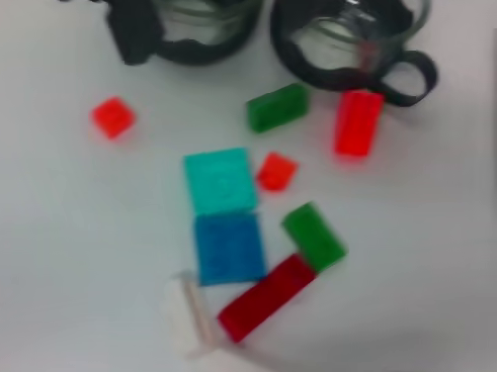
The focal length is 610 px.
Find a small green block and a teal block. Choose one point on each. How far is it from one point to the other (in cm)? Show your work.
Small green block: pixel (275, 109), depth ≈ 32.8 cm
Teal block: pixel (219, 178), depth ≈ 30.2 cm
Difference across the image ≈ 5.0 cm
Depth difference = 32.8 - 30.2 = 2.6 cm
Distance = sqrt(difference across the image^2 + depth difference^2) = sqrt(5.0^2 + 2.6^2) = 5.6 cm
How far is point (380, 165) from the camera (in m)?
0.332
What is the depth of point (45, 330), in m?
0.278
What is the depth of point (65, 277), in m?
0.289
